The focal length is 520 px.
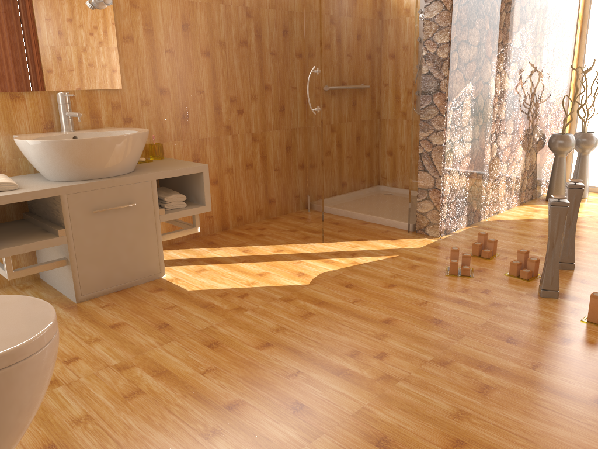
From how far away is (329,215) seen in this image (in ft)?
13.1

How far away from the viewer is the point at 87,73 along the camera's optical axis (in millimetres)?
2813

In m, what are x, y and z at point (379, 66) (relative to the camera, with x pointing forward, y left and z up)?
(4.55, -0.71, 1.39)

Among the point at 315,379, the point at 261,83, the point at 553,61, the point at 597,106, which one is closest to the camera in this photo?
the point at 315,379

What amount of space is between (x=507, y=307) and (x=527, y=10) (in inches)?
92.1

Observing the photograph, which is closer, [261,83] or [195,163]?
[195,163]

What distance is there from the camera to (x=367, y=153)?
4.64 metres

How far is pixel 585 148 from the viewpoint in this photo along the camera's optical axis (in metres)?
4.21

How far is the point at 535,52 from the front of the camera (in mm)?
3810

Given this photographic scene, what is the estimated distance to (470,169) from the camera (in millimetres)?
3436

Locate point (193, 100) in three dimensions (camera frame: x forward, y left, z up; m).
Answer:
(3.31, 0.67, 0.79)

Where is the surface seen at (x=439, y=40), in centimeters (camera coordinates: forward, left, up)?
(305, -83, 108)

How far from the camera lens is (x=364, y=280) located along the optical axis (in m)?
2.68

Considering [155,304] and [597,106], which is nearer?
[155,304]

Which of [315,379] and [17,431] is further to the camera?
[315,379]

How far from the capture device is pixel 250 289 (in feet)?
8.57

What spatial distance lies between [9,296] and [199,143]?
2231 millimetres

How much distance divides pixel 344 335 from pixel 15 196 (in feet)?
4.97

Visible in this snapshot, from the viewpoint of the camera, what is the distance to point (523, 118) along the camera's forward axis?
12.7 feet

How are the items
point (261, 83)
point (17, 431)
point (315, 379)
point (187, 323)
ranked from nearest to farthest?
1. point (17, 431)
2. point (315, 379)
3. point (187, 323)
4. point (261, 83)

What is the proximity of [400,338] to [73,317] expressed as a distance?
1.45m

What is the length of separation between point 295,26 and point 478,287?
7.65ft

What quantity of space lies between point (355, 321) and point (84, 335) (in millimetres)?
1148
